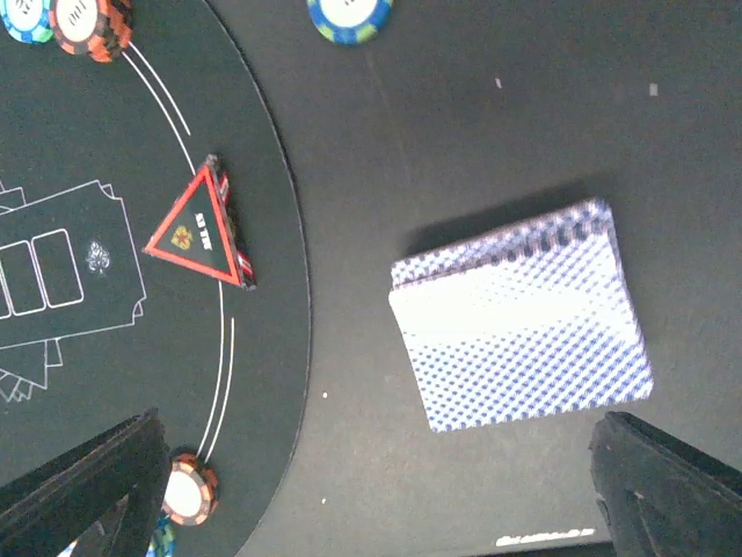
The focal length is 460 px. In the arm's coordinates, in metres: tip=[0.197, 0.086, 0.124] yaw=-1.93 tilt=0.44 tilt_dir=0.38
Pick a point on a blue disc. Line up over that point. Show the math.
Blue disc: at (346, 22)
Spot straight below the gripper: (448, 332)
Offset right in the picture ≈ -0.050 m
Offset up in the picture ≈ 0.132 m
Picture right, in the arm's axes = (cos(yaw), sin(yaw)) = (cos(-1.93), sin(-1.93)) = (-0.352, -0.936)
Picture up, in the arm's axes = (-sin(yaw), cos(yaw)) = (0.936, -0.352)
Move = offset right × picture right + offset up × picture up = -0.050 × (-0.352, -0.936) + 0.132 × (0.936, -0.352) = (0.141, 0.000) m
Goal = tip + move = (0.197, 0.086) + (0.141, 0.000) = (0.338, 0.086) m
Length of the move = √(0.141² + 0.000²) = 0.141 m
Already lined up (within 0.02 m)? 0.141 ≥ 0.02, so no
